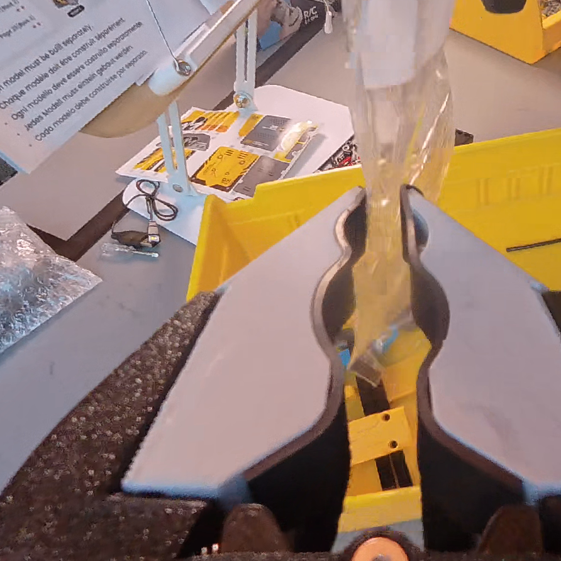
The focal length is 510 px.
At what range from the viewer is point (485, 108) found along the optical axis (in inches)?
19.22

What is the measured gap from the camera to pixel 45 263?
49.4cm

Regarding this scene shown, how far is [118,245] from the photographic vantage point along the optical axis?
1.674 feet

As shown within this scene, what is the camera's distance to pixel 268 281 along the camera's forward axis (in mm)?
102

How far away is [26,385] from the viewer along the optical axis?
0.452m

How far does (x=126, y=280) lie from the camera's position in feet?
1.606

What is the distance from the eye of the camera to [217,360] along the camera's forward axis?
87mm

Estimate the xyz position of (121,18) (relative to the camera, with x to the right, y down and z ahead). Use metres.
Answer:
(-0.095, -0.171, 0.346)

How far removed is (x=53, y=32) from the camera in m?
0.319

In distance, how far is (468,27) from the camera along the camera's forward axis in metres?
0.559
